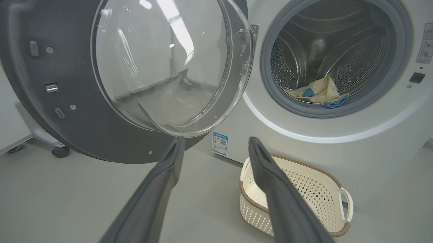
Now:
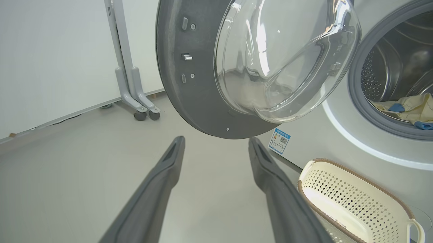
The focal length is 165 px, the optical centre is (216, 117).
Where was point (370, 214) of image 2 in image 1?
[309, 191]
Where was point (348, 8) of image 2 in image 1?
[234, 10]
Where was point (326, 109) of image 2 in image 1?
[250, 105]
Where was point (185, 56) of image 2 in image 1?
[48, 88]
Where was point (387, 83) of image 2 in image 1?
[299, 71]
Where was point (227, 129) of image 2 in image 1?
[150, 152]
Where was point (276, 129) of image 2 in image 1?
[214, 133]
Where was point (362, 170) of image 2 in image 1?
[293, 154]
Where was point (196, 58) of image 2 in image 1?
[67, 86]
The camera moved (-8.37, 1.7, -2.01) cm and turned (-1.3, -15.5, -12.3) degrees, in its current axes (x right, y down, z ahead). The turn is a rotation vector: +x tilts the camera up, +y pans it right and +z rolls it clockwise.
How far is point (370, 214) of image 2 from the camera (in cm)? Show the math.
In image 1: (309, 191)
Lens distortion: too large to triangulate
Depth ≈ 49.1 cm
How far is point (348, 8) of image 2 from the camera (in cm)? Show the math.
In image 1: (234, 10)
Lens distortion: too large to triangulate
Depth ≈ 26.6 cm
